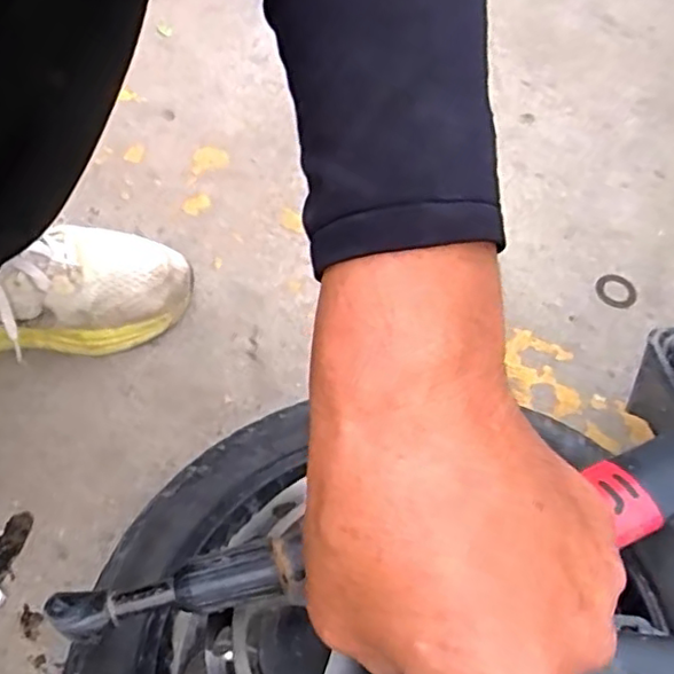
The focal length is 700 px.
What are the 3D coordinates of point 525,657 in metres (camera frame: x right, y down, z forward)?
(0.047, 0.080, 0.175)

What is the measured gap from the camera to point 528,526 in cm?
18.3

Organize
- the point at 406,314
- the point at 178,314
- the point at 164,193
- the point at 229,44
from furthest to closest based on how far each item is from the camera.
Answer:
the point at 229,44 → the point at 164,193 → the point at 178,314 → the point at 406,314

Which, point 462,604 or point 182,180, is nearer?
point 462,604

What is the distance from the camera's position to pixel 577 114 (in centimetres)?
81.0

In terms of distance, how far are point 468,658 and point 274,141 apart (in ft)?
2.03

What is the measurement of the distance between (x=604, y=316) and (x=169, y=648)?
1.512ft

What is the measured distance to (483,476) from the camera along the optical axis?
0.583 feet

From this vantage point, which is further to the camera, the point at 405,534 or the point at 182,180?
the point at 182,180

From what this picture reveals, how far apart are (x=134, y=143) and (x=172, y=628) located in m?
0.49

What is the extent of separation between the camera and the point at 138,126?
2.379ft

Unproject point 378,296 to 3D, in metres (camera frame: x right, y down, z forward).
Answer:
(0.010, -0.010, 0.172)

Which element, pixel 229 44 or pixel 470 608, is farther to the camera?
pixel 229 44

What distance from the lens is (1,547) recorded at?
0.48 m

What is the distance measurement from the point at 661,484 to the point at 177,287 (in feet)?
1.25

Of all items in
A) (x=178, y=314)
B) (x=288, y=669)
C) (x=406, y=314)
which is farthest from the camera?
(x=178, y=314)

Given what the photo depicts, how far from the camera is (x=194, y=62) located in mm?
797

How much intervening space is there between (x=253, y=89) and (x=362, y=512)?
675 mm

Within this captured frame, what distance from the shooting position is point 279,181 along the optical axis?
2.239 feet

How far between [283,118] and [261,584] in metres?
0.54

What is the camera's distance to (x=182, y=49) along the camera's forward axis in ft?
2.65

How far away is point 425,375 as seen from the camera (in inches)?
6.78

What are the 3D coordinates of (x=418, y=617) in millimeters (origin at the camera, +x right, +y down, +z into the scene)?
(21, 70, 176)
